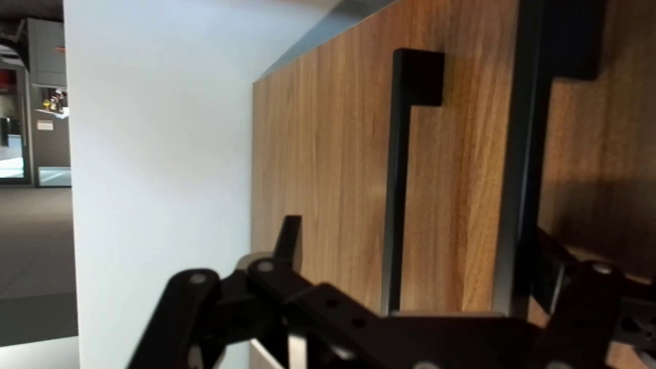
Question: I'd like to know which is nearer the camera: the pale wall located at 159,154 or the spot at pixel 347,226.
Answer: the spot at pixel 347,226

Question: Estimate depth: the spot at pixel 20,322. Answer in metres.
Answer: approx. 1.718 metres

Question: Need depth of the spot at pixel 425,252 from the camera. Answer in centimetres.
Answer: approx. 26.6 centimetres

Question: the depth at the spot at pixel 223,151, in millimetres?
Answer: approx. 747 millimetres

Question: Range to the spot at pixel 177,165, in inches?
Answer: approx. 28.3 inches

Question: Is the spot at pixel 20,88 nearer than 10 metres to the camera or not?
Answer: yep

